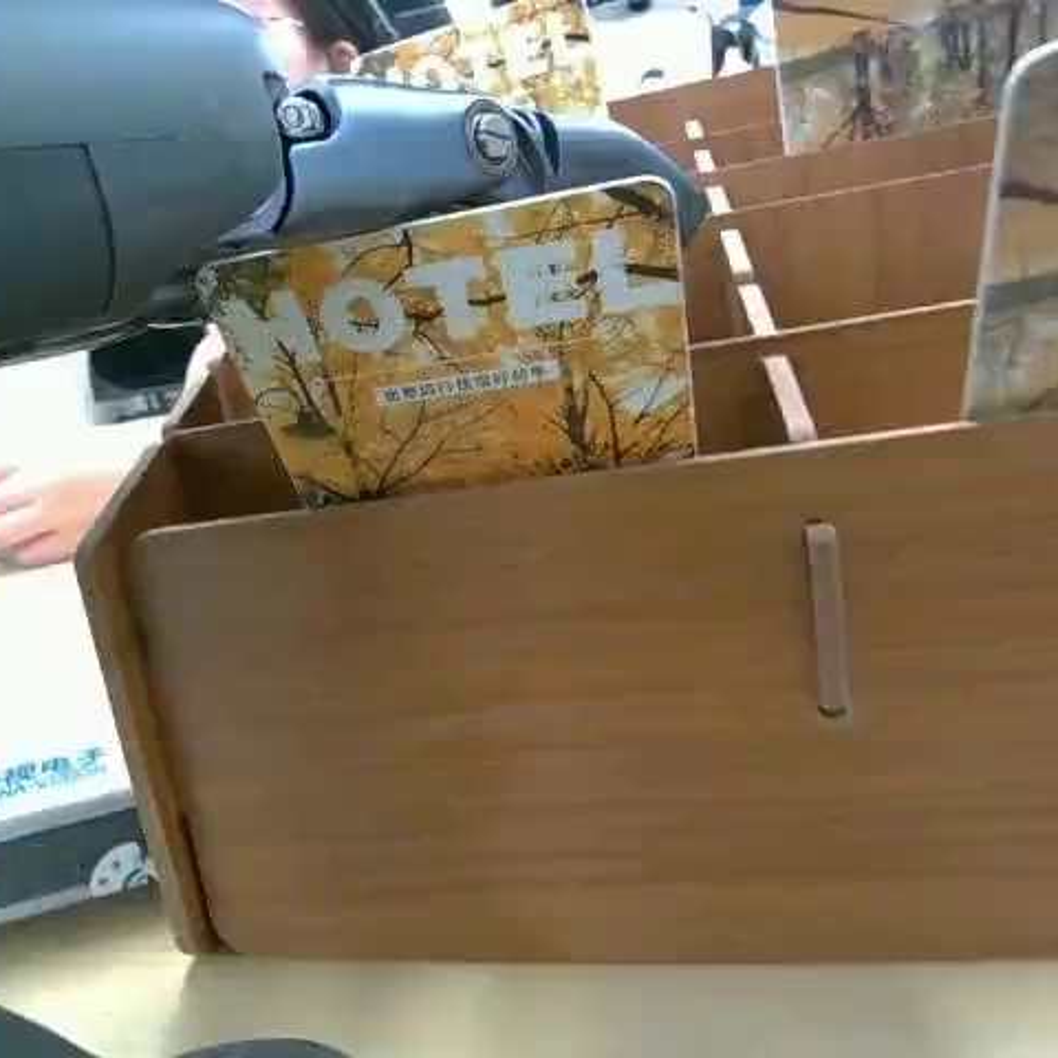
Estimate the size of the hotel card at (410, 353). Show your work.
True size ≈ 5.7 cm
Endpoints: (242, 378), (685, 315)
Size in pixels = sqrt((685 - 242)^2 + (378 - 315)^2) = 447 px
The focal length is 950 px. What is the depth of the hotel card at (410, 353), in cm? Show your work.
Depth = focal length * true size / size in pixels = 950 * 5.7 / 447 = 12.1 cm
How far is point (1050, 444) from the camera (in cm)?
10.6
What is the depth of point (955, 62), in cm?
18.7
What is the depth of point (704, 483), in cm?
11.6
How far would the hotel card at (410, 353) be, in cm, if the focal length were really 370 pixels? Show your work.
Depth = focal length * true size / size in pixels = 370 * 5.7 / 447 = 4.7 cm
